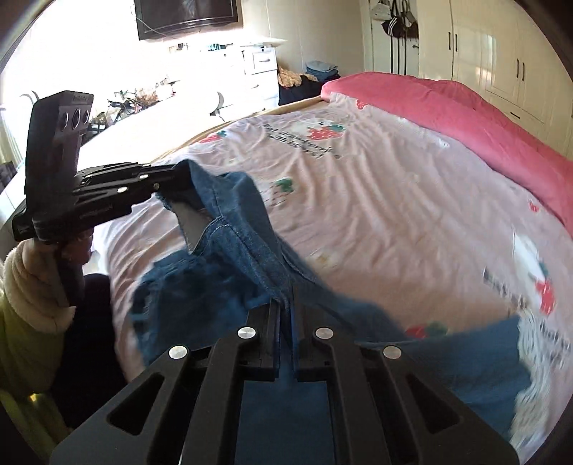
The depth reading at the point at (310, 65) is 1794 millimetres.
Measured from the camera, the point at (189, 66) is 999 millimetres away.
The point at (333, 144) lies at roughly 450 millimetres from the camera.
